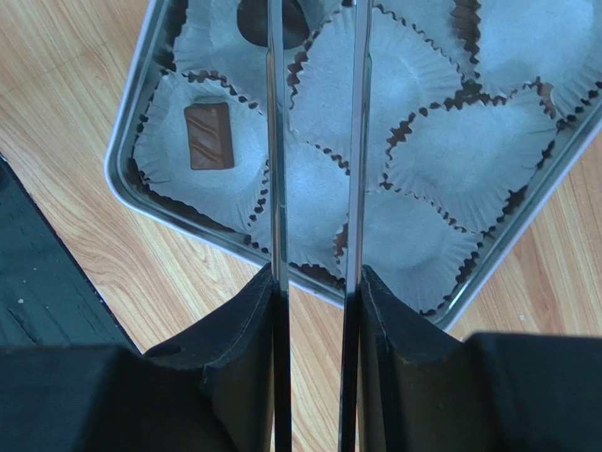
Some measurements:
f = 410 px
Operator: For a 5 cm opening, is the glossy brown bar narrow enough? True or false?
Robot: True.
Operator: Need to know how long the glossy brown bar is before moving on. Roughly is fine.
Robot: 3 cm.
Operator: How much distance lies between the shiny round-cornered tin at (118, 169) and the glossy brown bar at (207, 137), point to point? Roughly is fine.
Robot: 5 cm.
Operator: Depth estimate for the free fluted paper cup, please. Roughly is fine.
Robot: 19 cm.
